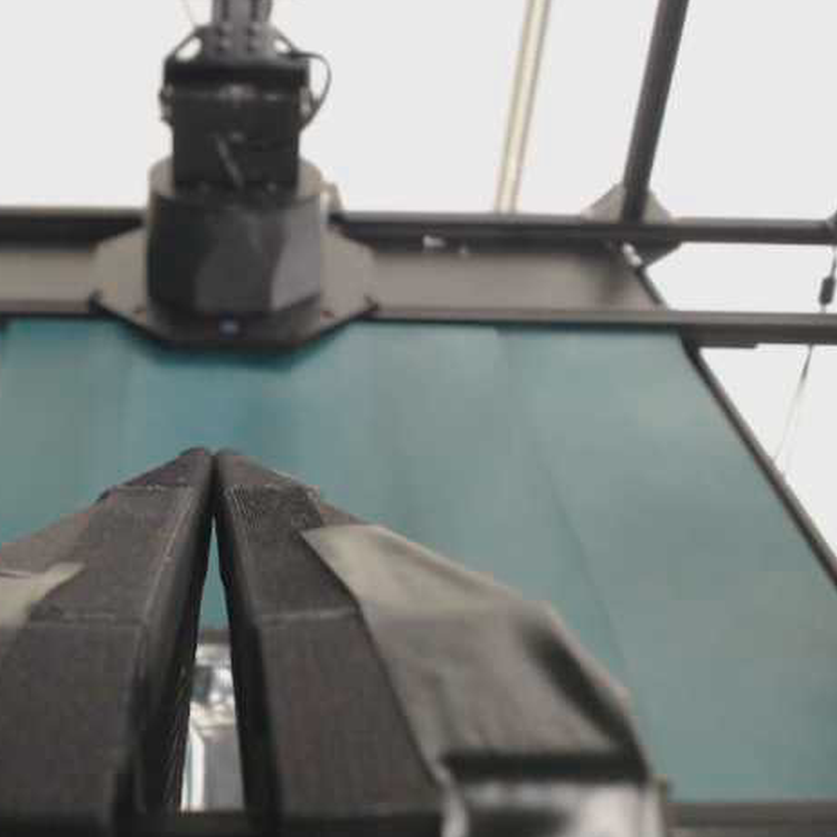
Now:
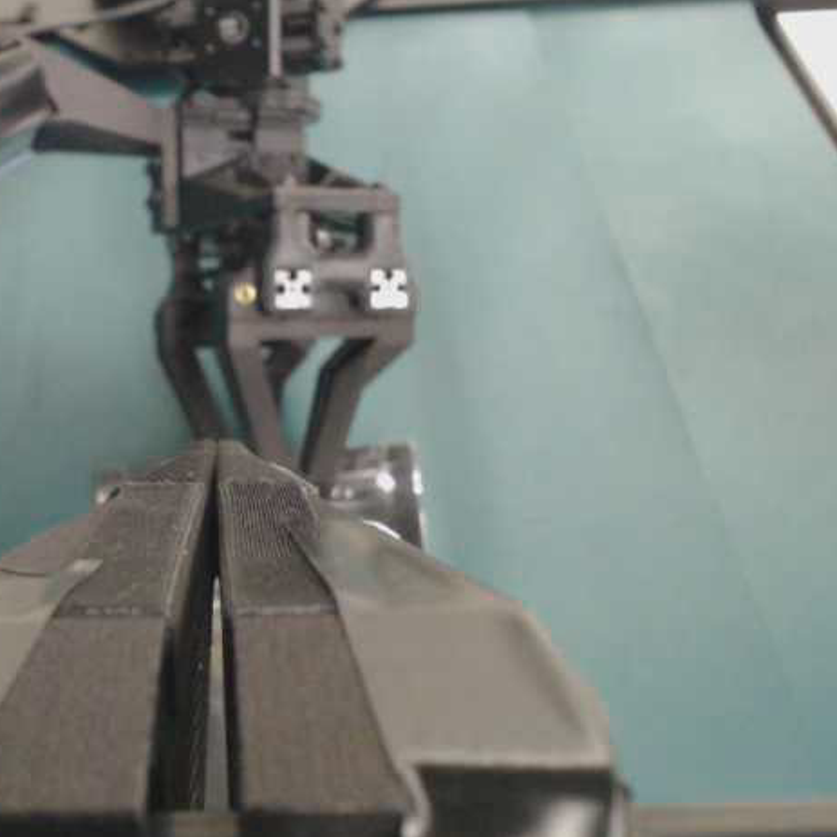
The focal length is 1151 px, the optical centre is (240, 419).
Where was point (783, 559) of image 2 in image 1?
[680, 726]
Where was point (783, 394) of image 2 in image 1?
[687, 610]
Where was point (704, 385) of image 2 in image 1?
[622, 598]
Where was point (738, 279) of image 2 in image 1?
[655, 526]
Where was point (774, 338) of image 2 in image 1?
[682, 570]
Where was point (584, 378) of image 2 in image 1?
[524, 585]
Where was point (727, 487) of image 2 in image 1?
[637, 671]
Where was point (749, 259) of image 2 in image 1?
[664, 513]
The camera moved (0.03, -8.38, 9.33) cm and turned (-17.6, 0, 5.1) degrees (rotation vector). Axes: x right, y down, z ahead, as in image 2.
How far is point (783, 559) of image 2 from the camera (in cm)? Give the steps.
In image 1: (680, 726)
Lens distortion: small
With the camera's turn undone = (680, 726) rotated by (17.6, 0, -5.1) degrees = (677, 327)
Shift in y = 327 - 559 = -232 px
Pixels from centre = 327 - 419 = -92 px
Depth = (focal length × move down - pixels from centre × move ahead) / shift = (1151 × (-8.38) - (-92) × 9.33) / (-232) = (-9645.38 - (-858.36)) / (-232) = -8787.02 / (-232) = 37.9 cm
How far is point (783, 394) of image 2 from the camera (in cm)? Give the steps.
In image 1: (687, 610)
Lens distortion: small
With the camera's turn undone = (687, 610) rotated by (17.6, 0, -5.1) degrees = (687, 213)
Shift in y = 213 - 394 = -181 px
Pixels from centre = 213 - 419 = -206 px
Depth = (focal length × move down - pixels from centre × move ahead) / shift = (1151 × (-8.38) - (-206) × 9.33) / (-181) = (-9645.38 - (-1921.98)) / (-181) = -7723.4 / (-181) = 42.7 cm
